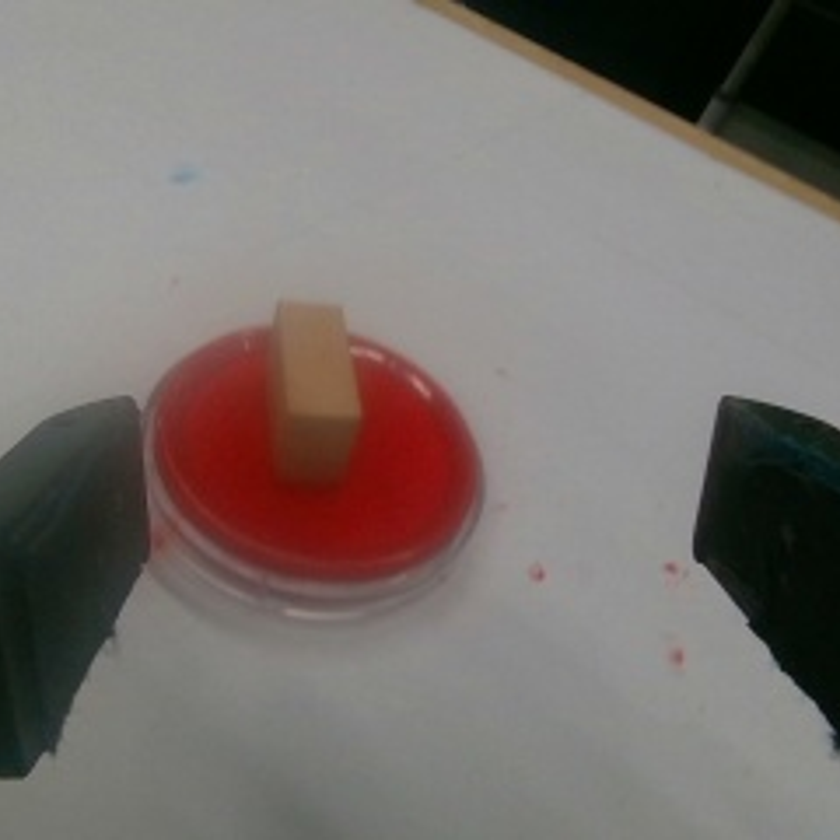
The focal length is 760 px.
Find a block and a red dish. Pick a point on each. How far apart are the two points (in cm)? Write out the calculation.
Block: at (313, 390), depth ≈ 15.1 cm
Red dish: at (313, 526), depth ≈ 15.7 cm
Offset in the image plane ≈ 2.8 cm
Depth offset = 15.7 − 15.1 = 0.6 cm
Distance = √(offset in the image plane² + depth offset²) = √(2.8² + 0.6²) = 2.9 cm
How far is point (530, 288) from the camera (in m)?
0.27
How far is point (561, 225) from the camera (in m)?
0.31
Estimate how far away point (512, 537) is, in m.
0.19
